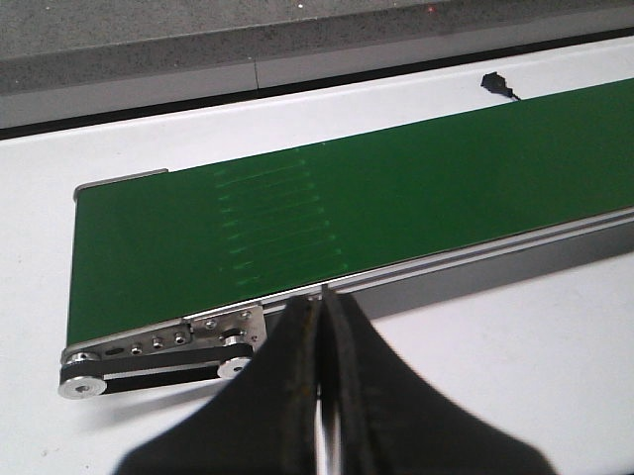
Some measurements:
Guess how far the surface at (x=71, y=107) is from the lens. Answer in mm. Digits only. 574
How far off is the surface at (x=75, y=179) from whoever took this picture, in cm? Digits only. 53
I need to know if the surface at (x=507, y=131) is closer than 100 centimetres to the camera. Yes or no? Yes.
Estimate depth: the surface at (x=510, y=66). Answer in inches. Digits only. 26
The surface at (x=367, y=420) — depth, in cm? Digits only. 6
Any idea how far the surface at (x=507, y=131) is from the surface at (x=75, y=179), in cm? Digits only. 44
